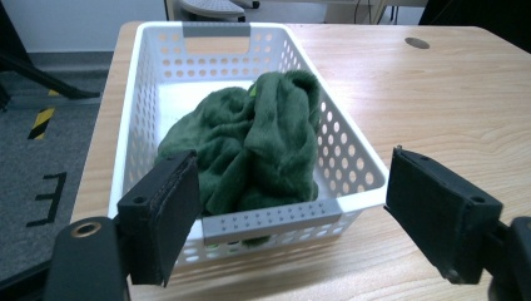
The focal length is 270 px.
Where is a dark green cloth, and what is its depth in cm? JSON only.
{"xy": [262, 162], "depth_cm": 17.5}
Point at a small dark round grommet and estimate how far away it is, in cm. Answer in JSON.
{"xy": [413, 42], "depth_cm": 54.0}
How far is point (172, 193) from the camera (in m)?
0.075
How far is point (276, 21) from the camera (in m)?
1.931
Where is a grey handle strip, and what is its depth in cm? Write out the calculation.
Pixel: (253, 223)
Edges: (203, 231), (341, 210)
Apparent size = √((341 - 203)² + (231 - 210)²) = 140 px
True size ≈ 8.1 cm
Depth = focal length · true size / apparent size = 270 · 8.1 / 140 = 15.6 cm
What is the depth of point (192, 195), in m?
0.090
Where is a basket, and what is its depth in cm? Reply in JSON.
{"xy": [194, 59], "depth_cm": 33.6}
